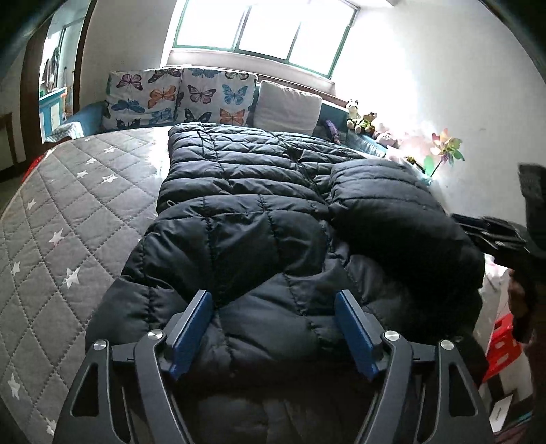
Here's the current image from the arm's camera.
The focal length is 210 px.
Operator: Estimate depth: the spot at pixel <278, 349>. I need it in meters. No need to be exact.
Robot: That's 0.10 meters.
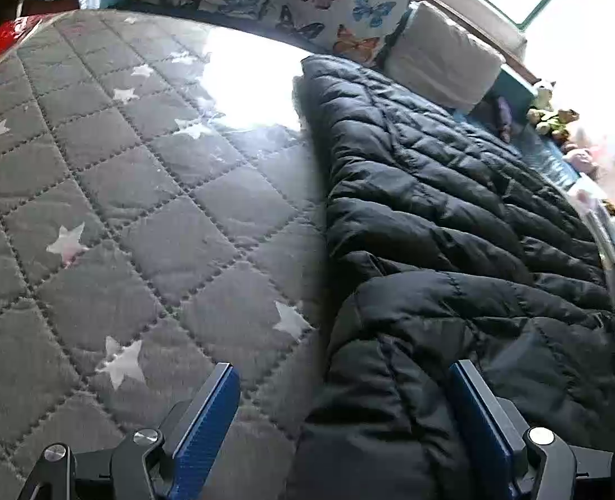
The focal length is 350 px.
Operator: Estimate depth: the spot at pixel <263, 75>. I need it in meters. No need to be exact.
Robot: That's 0.33 meters.
